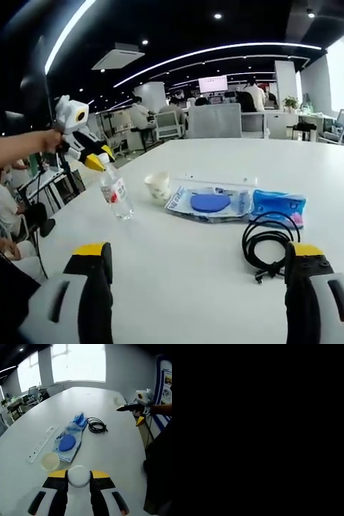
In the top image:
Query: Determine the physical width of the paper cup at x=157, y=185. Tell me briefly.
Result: It's about 2.4 in across.
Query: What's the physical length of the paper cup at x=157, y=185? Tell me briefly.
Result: 3.9 in end to end.
